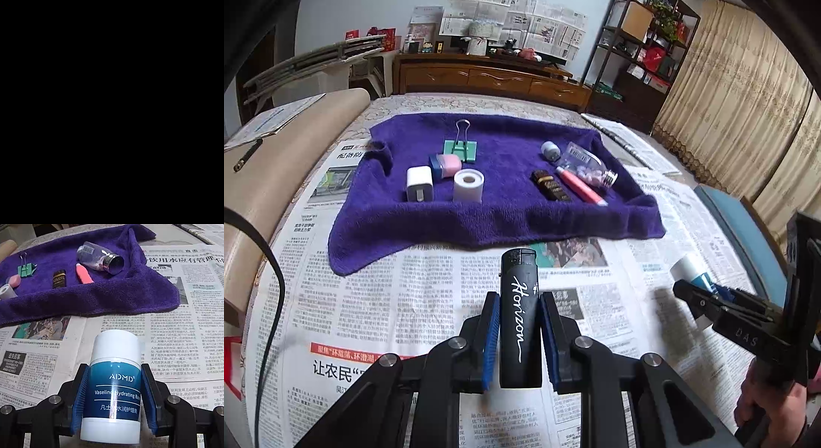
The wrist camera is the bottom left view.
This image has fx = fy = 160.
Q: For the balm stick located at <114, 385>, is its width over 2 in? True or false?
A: False.
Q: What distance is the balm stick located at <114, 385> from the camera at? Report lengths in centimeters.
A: 9.1 cm.
